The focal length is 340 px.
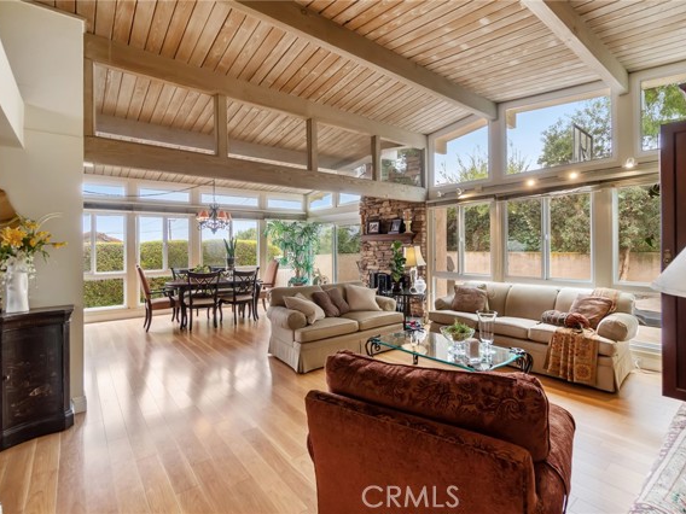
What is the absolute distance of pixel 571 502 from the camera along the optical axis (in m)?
1.72

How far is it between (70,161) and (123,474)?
238 centimetres

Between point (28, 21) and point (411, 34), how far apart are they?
307 centimetres

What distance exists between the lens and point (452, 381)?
1133mm

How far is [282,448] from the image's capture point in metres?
2.29

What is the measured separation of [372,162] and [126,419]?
14.5ft

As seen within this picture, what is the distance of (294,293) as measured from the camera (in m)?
4.31

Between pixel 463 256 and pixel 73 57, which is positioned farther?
pixel 463 256

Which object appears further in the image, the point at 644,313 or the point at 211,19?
the point at 644,313

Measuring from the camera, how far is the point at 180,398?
310 cm

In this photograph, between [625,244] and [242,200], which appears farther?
[242,200]

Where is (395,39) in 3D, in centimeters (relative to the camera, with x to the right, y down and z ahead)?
(52, -212, 326)

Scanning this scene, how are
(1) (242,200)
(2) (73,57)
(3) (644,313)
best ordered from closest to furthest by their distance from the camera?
1. (2) (73,57)
2. (3) (644,313)
3. (1) (242,200)

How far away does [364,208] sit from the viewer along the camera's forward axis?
6869 millimetres

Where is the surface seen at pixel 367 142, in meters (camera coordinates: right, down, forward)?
(0.46, -2.05, 6.04)

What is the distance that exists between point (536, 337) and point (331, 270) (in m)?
5.61

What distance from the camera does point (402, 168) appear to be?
6171 millimetres

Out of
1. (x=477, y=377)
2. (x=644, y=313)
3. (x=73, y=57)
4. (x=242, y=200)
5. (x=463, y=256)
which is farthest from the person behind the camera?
(x=242, y=200)

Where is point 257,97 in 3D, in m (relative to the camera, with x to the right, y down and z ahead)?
(-1.02, -1.95, 4.16)

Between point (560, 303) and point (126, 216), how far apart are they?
7706 millimetres

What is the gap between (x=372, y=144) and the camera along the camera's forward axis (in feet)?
17.6

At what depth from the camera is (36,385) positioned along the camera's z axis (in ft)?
8.32

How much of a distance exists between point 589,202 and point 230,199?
23.4ft
